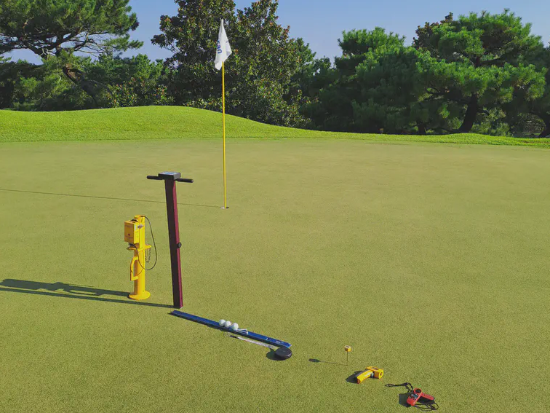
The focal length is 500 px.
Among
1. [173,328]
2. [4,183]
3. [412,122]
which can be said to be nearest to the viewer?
[173,328]

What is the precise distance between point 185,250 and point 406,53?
30206mm

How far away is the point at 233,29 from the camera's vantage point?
113 feet

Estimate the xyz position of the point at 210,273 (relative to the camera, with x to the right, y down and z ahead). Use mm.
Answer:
(-647, 672, 4977)

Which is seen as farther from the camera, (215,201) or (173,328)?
(215,201)

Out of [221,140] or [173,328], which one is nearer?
[173,328]

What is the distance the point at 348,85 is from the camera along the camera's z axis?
37374 mm

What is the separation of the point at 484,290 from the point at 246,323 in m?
2.30

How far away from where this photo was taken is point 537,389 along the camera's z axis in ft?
10.0

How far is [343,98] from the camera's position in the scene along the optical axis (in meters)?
36.6

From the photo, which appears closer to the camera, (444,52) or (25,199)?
(25,199)

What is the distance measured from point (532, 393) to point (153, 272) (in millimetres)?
3481

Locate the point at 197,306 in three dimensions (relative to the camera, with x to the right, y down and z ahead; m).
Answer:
(-0.66, 0.84, 4.19)

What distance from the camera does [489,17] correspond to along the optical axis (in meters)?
31.7

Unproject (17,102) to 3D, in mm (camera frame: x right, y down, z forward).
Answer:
(-20758, -8374, 39912)

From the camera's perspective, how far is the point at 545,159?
1507cm

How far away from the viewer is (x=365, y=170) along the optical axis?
11904 mm

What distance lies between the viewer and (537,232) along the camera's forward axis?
6592 millimetres

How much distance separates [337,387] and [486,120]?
129ft

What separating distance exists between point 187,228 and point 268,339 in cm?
336

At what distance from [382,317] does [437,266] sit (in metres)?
1.55

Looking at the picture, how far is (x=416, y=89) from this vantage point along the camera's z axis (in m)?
30.9

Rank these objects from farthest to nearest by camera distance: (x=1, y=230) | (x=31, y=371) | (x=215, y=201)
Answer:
(x=215, y=201) > (x=1, y=230) > (x=31, y=371)
